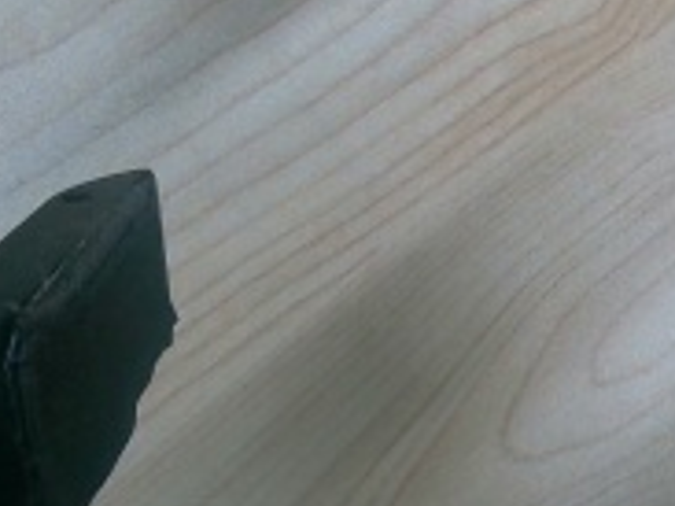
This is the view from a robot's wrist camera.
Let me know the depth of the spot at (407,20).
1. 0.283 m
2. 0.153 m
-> 2.
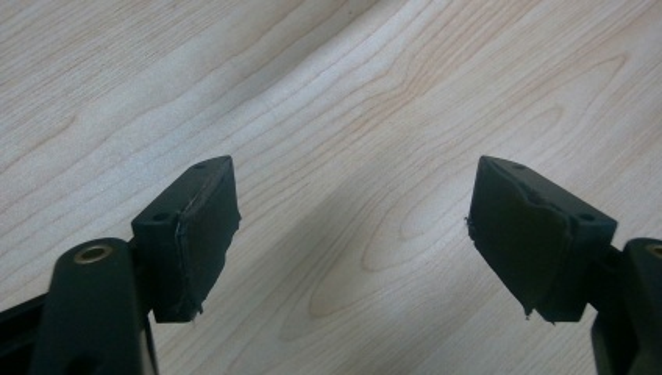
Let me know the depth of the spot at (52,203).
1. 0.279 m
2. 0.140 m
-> 2.
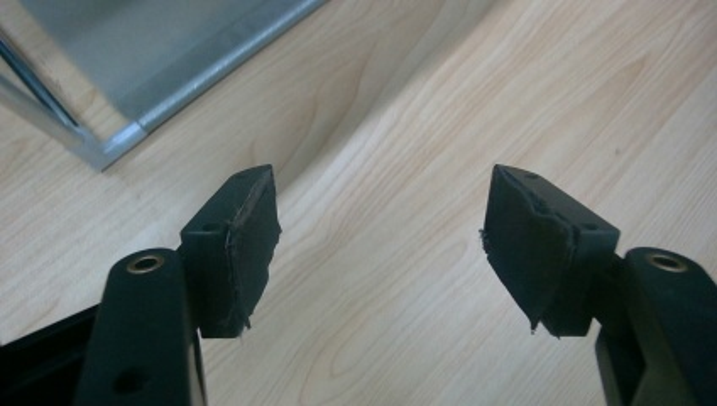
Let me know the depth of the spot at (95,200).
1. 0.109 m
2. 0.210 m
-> 2.
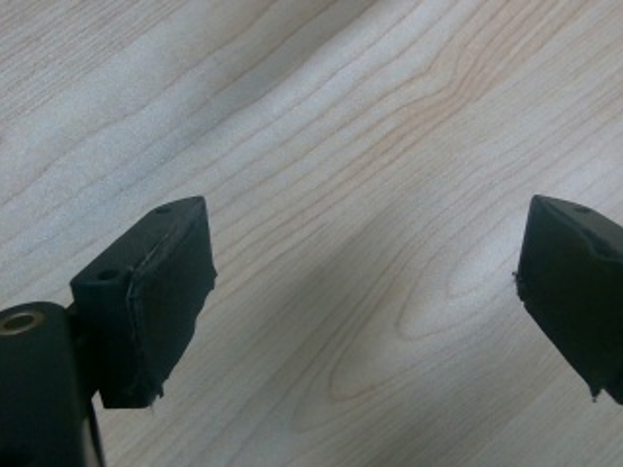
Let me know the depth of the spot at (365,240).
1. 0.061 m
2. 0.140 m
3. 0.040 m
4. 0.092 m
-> 2.
